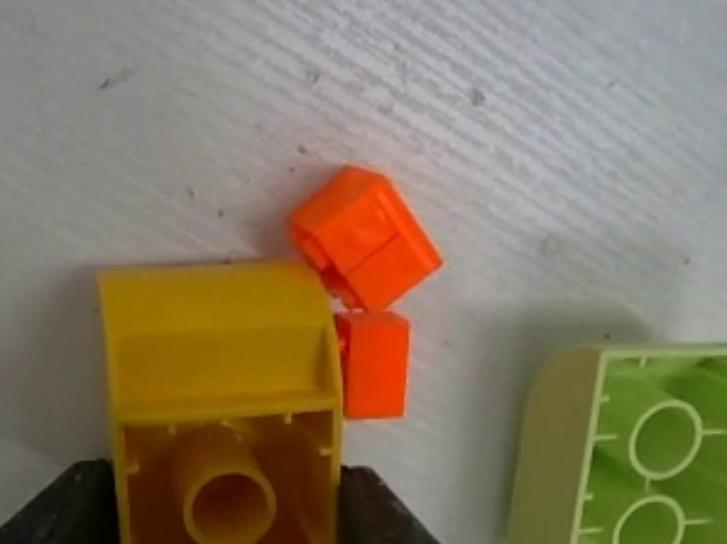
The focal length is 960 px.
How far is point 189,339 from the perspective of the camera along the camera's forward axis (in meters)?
0.13

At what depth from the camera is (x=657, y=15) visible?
16.2 centimetres

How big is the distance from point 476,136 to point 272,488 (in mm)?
64

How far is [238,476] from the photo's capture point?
13.9 cm

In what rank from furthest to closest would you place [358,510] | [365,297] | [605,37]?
[605,37], [365,297], [358,510]

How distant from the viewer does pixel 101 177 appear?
0.14m

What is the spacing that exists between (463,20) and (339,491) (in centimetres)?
7.3

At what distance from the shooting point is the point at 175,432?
0.438 feet

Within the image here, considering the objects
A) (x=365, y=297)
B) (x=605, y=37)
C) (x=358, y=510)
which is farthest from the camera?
(x=605, y=37)

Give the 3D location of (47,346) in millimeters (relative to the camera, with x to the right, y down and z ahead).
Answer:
(-47, 11, 138)

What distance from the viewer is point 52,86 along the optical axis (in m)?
0.13

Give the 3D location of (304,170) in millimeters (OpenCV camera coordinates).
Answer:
(-9, -15, 147)

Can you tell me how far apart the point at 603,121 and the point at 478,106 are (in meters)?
0.02

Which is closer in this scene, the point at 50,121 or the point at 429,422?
the point at 50,121

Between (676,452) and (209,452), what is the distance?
7.5 centimetres

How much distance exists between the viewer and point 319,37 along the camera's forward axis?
14.4 centimetres

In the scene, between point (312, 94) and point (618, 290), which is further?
point (618, 290)

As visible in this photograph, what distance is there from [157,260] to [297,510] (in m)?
0.04

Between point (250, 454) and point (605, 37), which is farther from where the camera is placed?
point (605, 37)

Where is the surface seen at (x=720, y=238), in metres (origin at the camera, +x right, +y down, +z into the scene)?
(0.062, -0.005, 0.175)

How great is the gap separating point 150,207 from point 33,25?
29 millimetres

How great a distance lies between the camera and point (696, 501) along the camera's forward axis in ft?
0.53

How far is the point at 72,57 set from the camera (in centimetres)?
13.3
